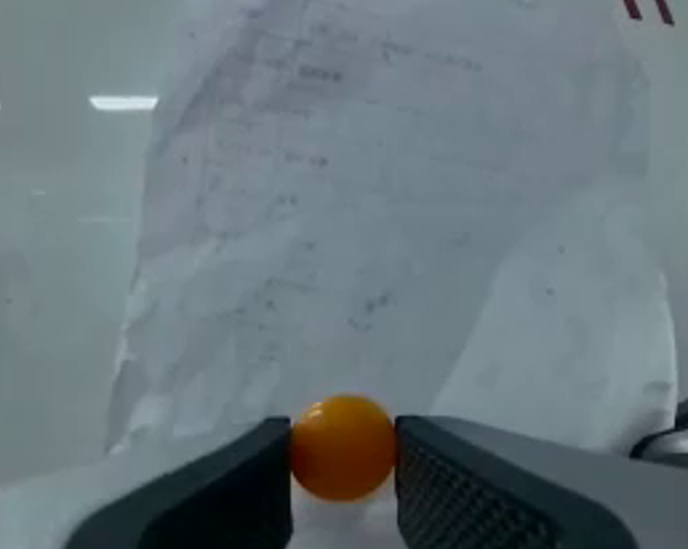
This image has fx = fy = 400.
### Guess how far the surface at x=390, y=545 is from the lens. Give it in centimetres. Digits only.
16.3

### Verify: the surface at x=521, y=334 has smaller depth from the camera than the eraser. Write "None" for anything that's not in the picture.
None

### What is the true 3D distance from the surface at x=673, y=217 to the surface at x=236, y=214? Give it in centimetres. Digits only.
24.0

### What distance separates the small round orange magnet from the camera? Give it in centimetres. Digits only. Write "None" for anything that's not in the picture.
10.4

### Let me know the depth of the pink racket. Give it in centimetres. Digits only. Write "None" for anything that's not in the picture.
None

